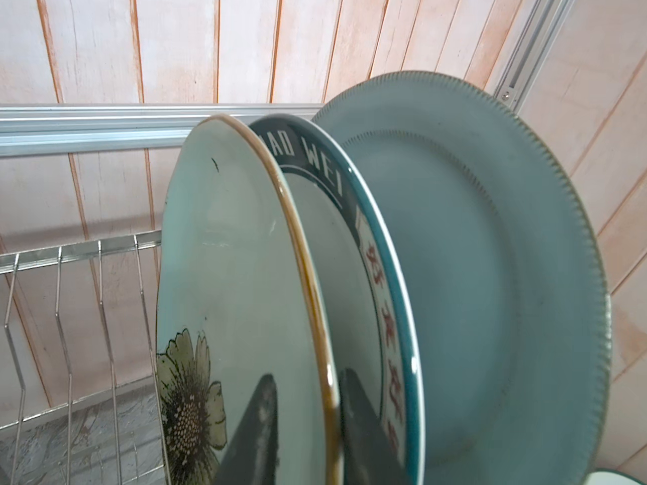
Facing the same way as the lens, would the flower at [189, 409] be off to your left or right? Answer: Left.
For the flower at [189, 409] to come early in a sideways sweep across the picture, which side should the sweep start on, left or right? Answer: Left.
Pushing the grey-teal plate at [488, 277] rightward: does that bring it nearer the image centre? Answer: No.
